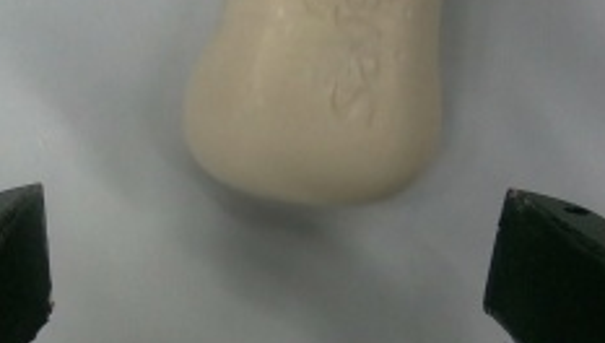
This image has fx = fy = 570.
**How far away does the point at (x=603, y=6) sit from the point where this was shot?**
14.2 cm.

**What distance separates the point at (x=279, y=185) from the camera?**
11.3 cm.

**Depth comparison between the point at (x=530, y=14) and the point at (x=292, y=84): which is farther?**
The point at (x=530, y=14).

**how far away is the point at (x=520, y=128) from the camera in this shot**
14.6 cm.

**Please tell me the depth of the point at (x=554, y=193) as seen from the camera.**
15.1 cm.

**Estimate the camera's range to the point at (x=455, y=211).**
14.8 cm.

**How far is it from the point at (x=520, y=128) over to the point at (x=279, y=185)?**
6.6 cm.

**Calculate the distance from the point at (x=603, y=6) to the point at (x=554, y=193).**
4.4 cm.

